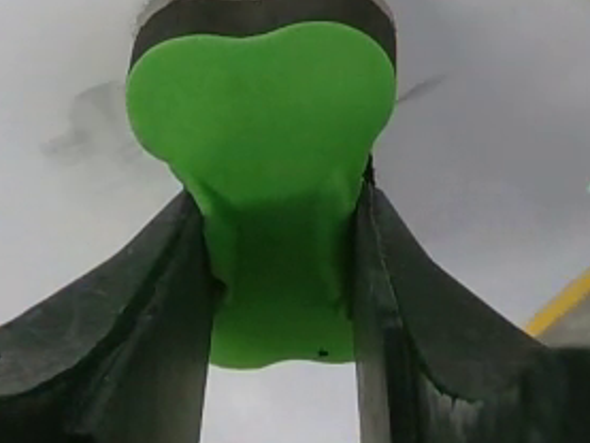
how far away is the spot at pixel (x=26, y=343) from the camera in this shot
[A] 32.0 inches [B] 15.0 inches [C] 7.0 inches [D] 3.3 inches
D
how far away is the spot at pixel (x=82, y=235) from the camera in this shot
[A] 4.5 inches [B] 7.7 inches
B
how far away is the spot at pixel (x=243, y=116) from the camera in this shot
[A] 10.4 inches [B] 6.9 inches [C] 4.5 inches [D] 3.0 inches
C
